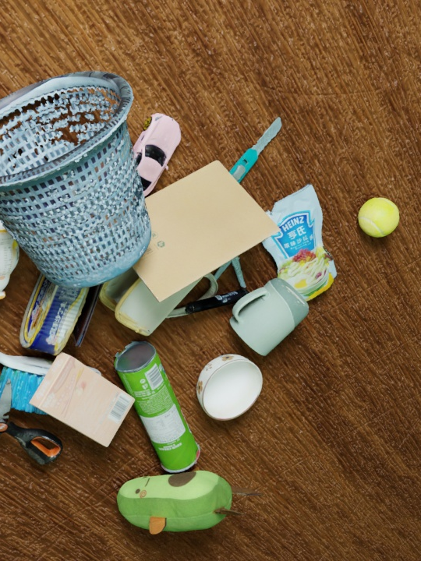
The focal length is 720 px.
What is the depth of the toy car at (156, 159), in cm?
97.9
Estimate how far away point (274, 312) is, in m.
1.097
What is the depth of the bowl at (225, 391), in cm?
118.9
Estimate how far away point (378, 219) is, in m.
1.155
